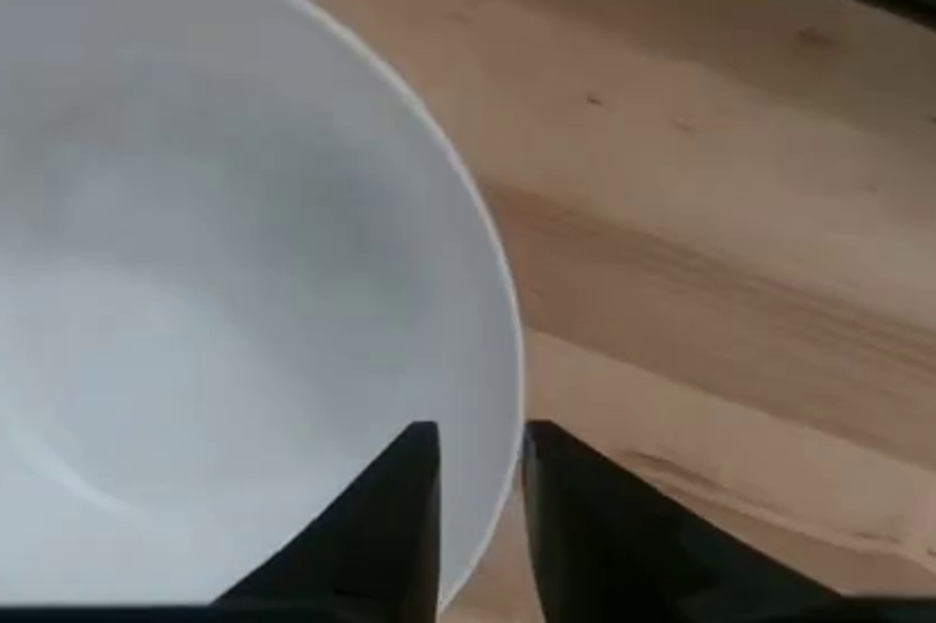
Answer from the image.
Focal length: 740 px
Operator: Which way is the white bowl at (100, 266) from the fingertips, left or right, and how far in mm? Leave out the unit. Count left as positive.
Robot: +94
